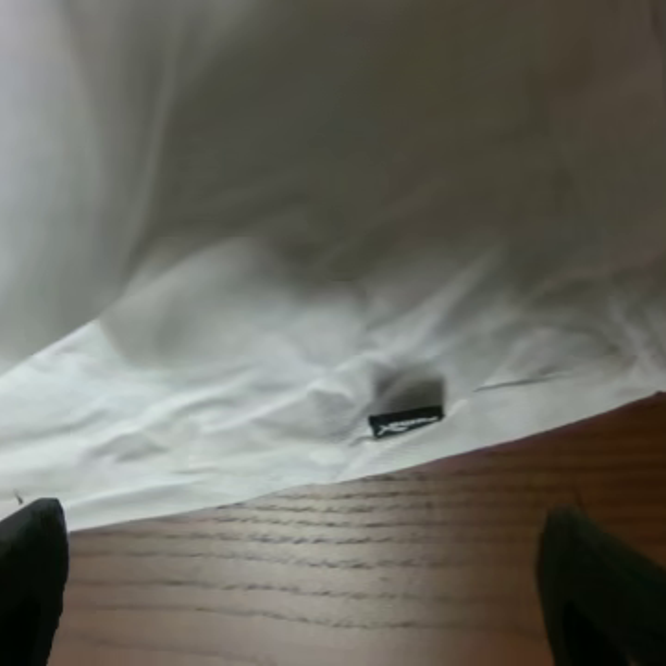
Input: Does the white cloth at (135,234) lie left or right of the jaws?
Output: Left!
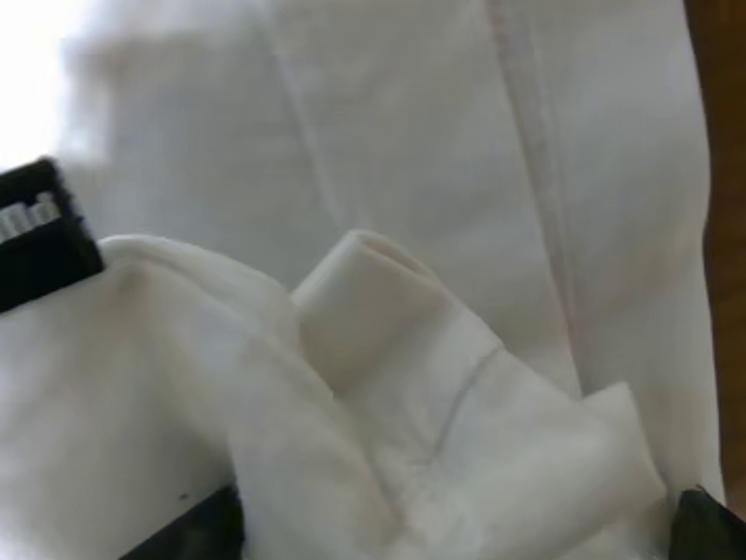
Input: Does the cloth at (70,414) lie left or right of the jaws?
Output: Left!
